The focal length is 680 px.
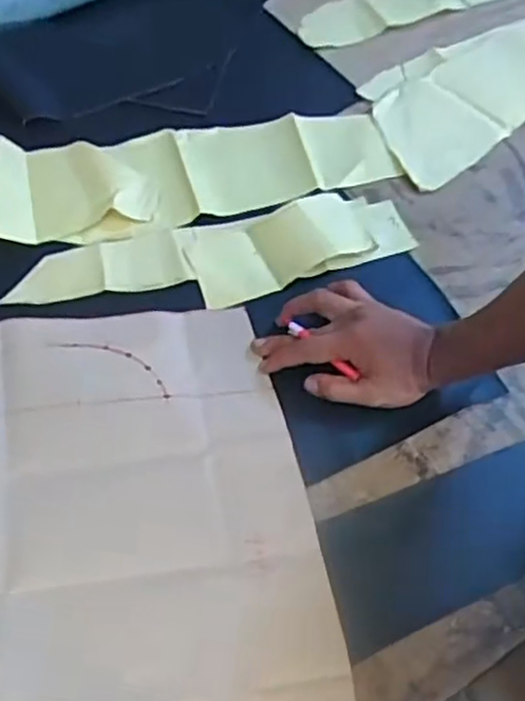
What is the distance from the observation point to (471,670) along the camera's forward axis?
1.608 ft

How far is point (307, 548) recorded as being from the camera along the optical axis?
531 mm

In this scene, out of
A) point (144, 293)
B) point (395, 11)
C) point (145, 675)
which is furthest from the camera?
point (395, 11)

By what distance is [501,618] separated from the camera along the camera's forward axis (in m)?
0.515

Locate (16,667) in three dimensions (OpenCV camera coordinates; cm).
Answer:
(-17.8, 23.1, 45.0)

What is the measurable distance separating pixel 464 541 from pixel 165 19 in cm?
77.3

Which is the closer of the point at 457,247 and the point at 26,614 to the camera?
the point at 26,614

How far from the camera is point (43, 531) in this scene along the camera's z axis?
52.5cm

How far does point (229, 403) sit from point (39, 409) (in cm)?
17.0

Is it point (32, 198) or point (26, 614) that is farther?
point (32, 198)

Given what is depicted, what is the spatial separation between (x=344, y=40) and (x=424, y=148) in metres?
0.212

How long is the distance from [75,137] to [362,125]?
0.332 metres

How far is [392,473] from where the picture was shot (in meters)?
0.585

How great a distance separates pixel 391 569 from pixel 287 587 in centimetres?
10.7

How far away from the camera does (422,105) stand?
0.874m

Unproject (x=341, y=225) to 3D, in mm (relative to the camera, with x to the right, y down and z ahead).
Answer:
(79, -121, 739)

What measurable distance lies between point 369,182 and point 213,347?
11.04 inches

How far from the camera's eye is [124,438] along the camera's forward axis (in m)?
0.578

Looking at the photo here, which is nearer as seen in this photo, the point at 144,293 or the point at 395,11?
the point at 144,293

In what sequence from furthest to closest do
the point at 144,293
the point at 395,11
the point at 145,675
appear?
1. the point at 395,11
2. the point at 144,293
3. the point at 145,675

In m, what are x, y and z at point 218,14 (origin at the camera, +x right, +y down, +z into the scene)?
(-0.065, -0.433, 0.973)

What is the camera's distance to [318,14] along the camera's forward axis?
938 mm

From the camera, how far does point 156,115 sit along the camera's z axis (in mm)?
835
